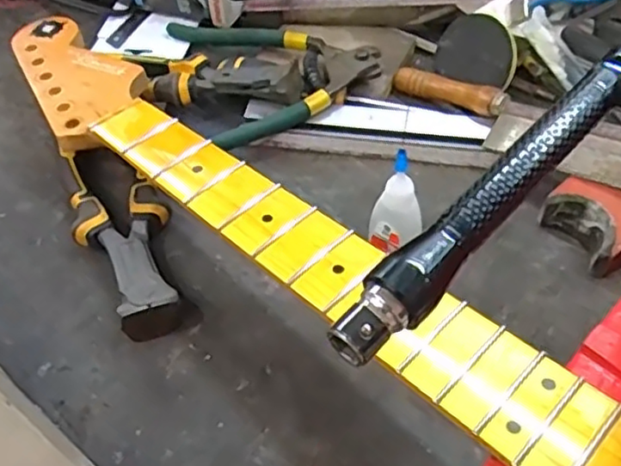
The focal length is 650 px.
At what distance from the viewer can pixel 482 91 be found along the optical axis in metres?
0.49

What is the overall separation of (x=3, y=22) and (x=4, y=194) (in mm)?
244

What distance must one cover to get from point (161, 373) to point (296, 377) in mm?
81

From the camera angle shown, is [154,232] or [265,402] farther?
[154,232]

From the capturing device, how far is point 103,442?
0.36 metres

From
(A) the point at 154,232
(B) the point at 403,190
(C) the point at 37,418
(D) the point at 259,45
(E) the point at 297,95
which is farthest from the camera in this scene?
(C) the point at 37,418

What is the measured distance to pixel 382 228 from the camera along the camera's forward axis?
1.377 ft

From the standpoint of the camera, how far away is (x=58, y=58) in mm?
508

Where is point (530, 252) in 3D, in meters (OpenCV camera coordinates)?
(0.148, 0.013, 0.439)

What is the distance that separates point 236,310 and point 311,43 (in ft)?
0.82

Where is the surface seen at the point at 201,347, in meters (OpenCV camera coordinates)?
(-0.067, 0.070, 0.398)

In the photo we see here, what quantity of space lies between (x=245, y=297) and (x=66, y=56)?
0.25 meters

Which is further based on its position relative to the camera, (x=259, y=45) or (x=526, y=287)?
(x=259, y=45)

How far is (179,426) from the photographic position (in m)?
0.36

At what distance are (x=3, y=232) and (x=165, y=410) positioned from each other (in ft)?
0.62

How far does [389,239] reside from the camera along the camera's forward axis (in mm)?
424

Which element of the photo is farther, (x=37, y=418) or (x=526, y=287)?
(x=37, y=418)

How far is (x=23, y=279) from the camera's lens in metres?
0.43

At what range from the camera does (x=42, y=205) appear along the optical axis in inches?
18.66

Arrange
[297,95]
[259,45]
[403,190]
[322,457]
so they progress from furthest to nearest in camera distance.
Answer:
[259,45]
[297,95]
[403,190]
[322,457]

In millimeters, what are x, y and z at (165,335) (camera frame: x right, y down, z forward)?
(-90, 64, 401)

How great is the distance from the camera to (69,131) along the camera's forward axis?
445 mm

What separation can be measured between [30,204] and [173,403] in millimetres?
200
